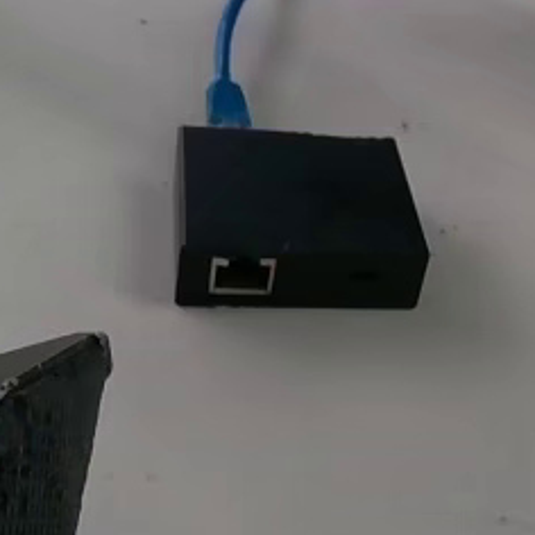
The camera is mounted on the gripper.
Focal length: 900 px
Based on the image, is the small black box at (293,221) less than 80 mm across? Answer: yes
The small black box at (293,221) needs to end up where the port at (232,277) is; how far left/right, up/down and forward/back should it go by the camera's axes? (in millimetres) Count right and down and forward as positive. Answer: -12, 12, -3
